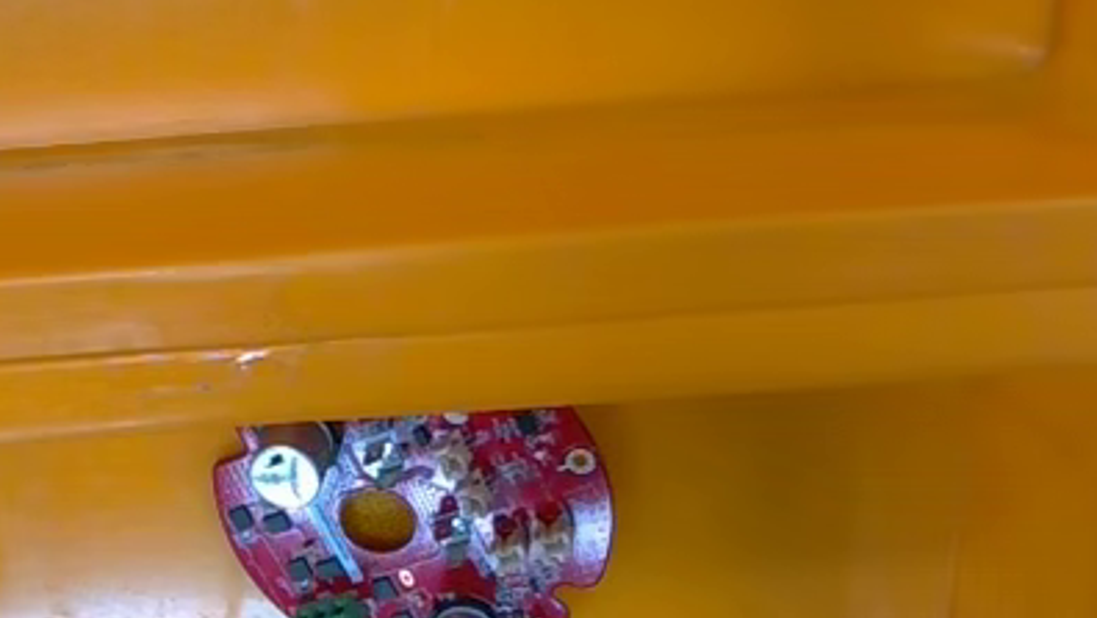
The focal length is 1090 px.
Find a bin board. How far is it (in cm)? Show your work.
Position in the image: (414, 544)
Opposite edges: (247, 572), (612, 550)
Size in the image = sqrt((612 - 247)^2 + (572 - 550)^2) = 366 px
Real size ≈ 8.7 cm
Depth = focal length * real size / size in the image = 1090 * 8.7 / 366 = 25.9 cm
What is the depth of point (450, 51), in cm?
22.5
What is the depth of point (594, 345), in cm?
17.6
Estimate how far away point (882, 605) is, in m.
0.27
